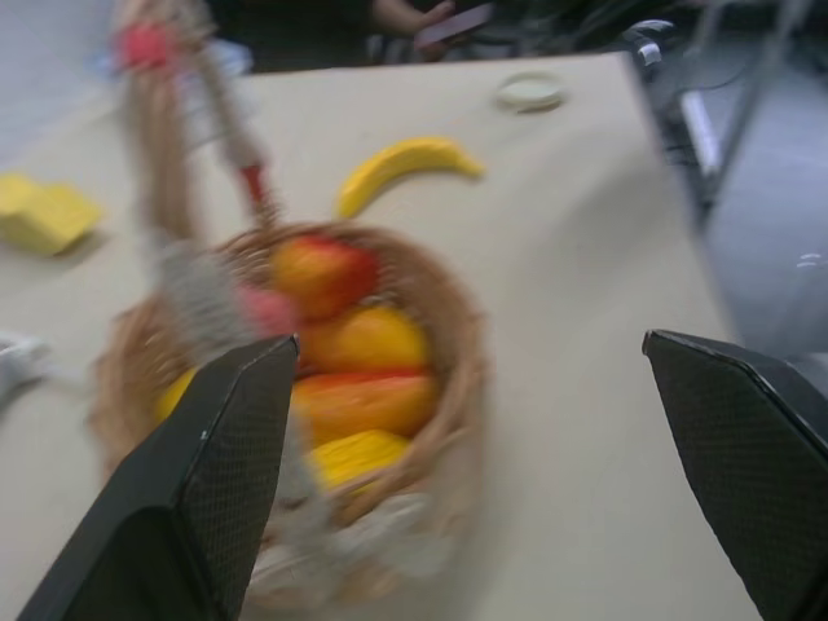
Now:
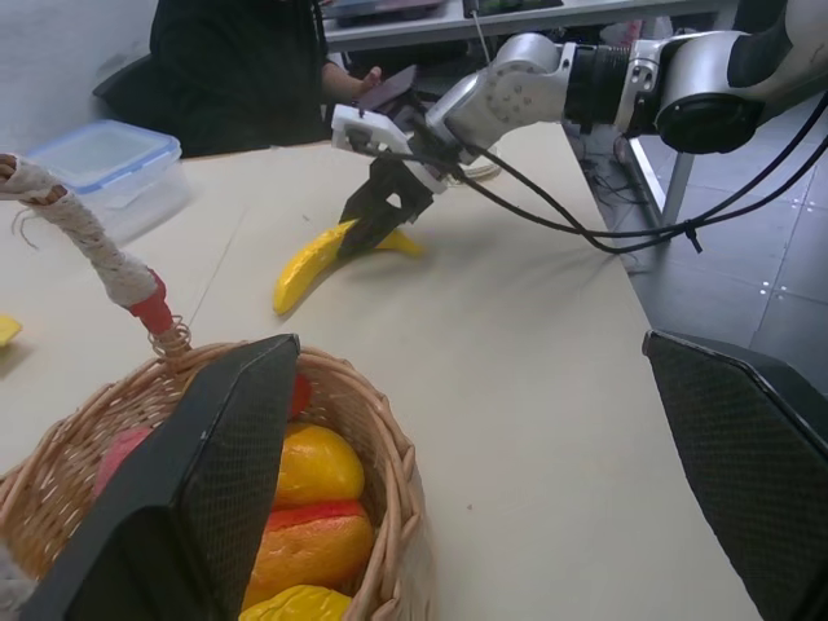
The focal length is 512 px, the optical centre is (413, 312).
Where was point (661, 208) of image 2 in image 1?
[710, 171]
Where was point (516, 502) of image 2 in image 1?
[559, 393]
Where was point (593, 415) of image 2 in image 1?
[636, 328]
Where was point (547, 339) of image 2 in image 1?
[598, 260]
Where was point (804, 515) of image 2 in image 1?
on the gripper
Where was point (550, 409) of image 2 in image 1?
[596, 319]
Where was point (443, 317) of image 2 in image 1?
[499, 233]
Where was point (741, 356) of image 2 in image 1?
on the gripper
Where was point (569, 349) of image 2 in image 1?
[619, 270]
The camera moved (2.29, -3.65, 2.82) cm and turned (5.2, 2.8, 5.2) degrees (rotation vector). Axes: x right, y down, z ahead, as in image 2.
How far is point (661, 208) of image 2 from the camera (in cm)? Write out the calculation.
Same point in image 1: (710, 171)
Lens distortion: small
With the camera's turn undone = (710, 171) rotated by (-5.2, -2.8, -5.2) degrees = (660, 199)
Parallax in y = 199 - 208 = -9 px, too small to triangulate
Estimated depth ≈ 142.9 cm
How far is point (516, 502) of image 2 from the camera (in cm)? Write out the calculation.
Same point in image 1: (559, 393)
Lens distortion: small
With the camera's turn undone = (559, 393) rotated by (-5.2, -2.8, -5.2) degrees = (543, 427)
Parallax in y = 427 - 502 = -75 px
Pixels from centre = 427 - 312 = 115 px
Depth = (focal length · move down - pixels from centre · move ahead) / parallax = (512 · (-3.65) - 115 · 2.82) / (-75) = (-1868.8 - 324.3) / (-75) = -2193.1 / (-75) = 29.2 cm
